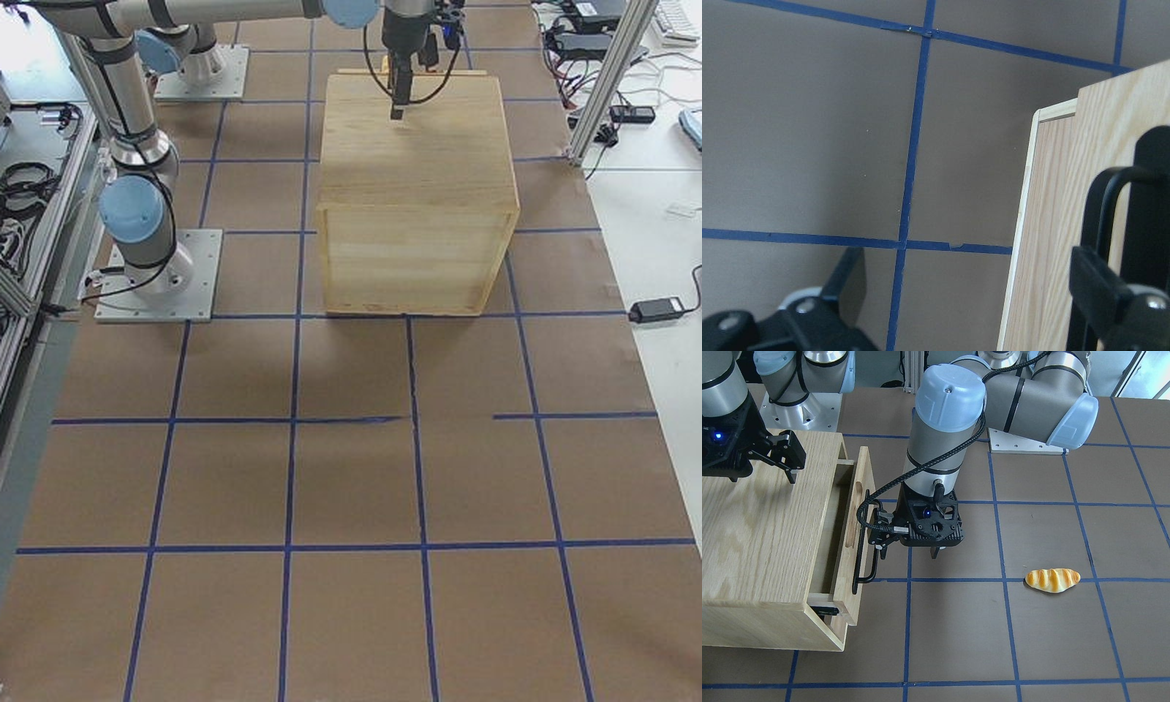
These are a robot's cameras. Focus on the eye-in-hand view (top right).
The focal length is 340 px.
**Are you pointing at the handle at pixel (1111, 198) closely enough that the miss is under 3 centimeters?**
no

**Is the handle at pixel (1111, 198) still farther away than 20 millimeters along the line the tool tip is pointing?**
no

